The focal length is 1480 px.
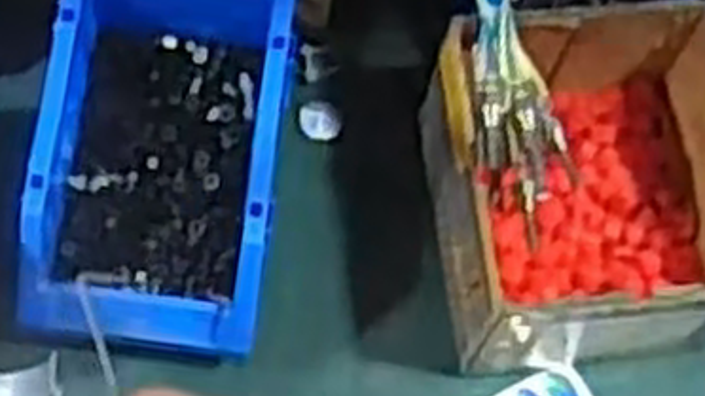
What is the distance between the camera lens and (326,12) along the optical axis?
804 mm

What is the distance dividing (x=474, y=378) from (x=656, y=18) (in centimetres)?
19.8

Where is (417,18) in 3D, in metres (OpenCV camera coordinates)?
(0.035, -0.096, 0.806)

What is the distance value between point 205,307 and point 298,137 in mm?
122

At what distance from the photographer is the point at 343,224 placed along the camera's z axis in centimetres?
78.2

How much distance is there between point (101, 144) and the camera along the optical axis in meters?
0.765

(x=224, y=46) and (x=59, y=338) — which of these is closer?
(x=59, y=338)

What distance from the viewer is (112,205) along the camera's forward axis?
743mm

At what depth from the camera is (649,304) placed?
0.682 m

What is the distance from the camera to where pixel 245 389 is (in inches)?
29.07

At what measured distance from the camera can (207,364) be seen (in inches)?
28.81

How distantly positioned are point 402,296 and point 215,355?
0.351ft

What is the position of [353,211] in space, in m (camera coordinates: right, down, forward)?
(0.000, 0.007, 0.785)

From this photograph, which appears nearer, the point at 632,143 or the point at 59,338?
the point at 59,338

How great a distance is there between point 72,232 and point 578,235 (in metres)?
0.255

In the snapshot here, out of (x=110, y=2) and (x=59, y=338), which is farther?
(x=110, y=2)

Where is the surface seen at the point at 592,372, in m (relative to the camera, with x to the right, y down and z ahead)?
(0.120, 0.088, 0.756)

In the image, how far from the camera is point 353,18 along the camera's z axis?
2.654ft

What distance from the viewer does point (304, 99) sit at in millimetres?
799

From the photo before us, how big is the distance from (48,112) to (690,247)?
329mm

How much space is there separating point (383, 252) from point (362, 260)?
0.46 inches
